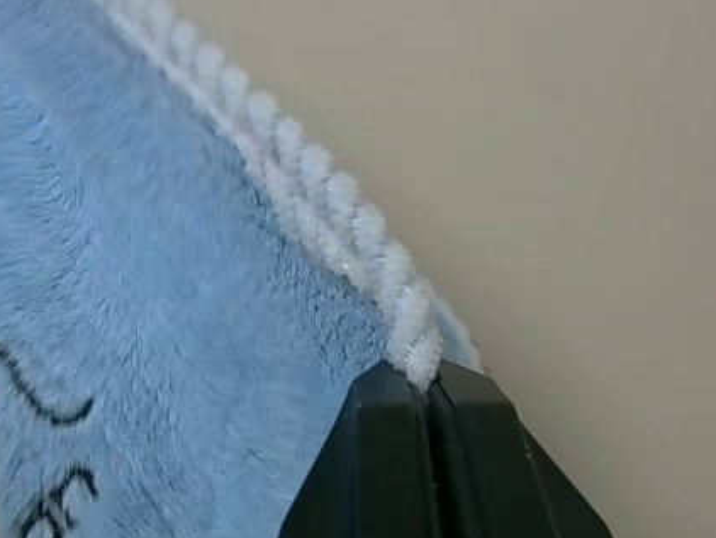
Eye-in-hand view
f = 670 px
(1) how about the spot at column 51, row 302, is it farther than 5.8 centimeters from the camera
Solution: yep
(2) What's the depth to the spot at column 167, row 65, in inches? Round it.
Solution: 5 inches
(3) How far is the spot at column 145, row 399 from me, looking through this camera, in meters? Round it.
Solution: 0.13 meters
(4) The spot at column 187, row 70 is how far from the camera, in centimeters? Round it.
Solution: 13 centimeters
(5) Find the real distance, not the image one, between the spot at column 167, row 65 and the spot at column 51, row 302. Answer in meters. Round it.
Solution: 0.05 meters
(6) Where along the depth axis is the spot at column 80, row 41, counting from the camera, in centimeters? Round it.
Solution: 14 centimeters
